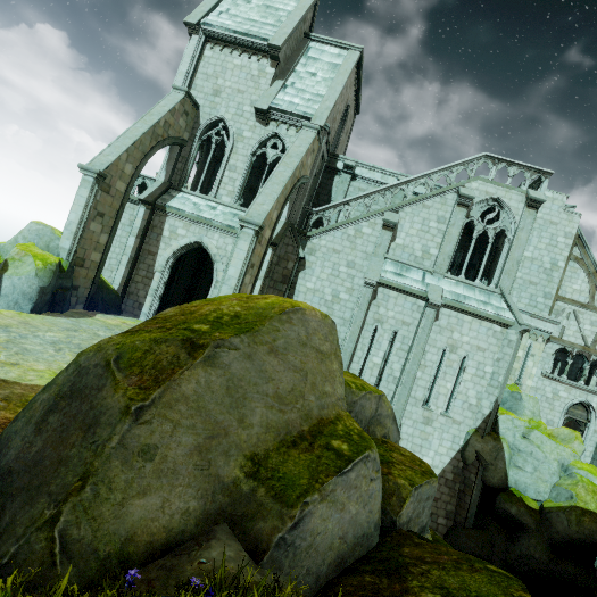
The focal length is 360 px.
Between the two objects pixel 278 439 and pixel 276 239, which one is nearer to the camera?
pixel 278 439

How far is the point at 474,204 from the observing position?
1820 centimetres

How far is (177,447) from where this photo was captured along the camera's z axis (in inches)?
178

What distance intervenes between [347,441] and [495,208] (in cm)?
1694

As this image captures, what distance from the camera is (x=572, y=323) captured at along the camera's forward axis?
2023cm

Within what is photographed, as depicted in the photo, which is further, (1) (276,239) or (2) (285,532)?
(1) (276,239)

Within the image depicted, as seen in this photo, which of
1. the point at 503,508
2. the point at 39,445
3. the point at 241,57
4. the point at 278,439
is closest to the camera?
the point at 39,445

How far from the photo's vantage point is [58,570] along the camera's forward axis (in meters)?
3.35

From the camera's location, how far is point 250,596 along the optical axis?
3369 mm

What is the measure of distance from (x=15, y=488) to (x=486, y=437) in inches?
686

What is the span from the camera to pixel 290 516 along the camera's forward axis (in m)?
4.38

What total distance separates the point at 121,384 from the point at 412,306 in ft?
49.0

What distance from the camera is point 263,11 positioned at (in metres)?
20.7

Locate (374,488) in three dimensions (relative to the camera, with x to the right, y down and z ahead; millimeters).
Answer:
(1267, 3136, 5892)

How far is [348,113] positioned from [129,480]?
1012 inches

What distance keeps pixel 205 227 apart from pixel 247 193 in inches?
192

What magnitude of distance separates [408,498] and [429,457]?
36.6 ft

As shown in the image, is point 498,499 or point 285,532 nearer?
point 285,532

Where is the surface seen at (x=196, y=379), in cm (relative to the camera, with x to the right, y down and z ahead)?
(-141, 112, 509)

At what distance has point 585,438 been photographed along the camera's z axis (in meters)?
19.8

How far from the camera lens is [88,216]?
49.8 ft

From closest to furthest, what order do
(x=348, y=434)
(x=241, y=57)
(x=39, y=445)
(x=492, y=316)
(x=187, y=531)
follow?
(x=187, y=531) → (x=39, y=445) → (x=348, y=434) → (x=492, y=316) → (x=241, y=57)

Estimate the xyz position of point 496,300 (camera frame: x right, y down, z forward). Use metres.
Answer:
(9.62, 0.12, 17.26)
